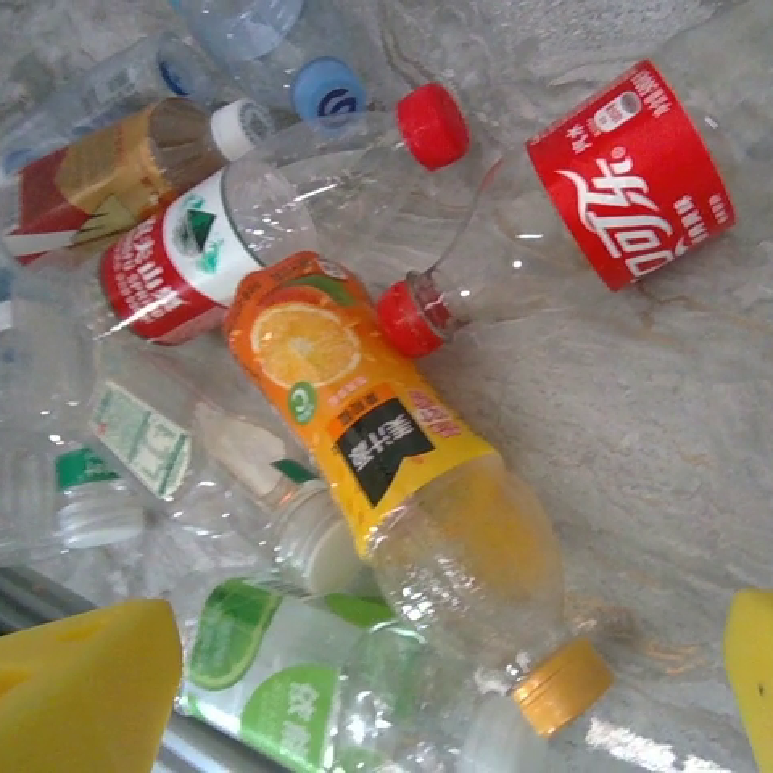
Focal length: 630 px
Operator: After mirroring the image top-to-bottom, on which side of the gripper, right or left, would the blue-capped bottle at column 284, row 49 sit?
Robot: left
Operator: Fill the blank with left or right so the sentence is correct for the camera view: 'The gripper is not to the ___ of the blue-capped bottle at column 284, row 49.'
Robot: left
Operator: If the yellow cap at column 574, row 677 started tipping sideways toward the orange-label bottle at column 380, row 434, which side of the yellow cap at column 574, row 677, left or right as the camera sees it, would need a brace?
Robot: left
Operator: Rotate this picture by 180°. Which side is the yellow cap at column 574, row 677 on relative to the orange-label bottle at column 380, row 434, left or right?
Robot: left
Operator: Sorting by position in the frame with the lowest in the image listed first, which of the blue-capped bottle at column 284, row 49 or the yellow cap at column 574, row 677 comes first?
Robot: the yellow cap
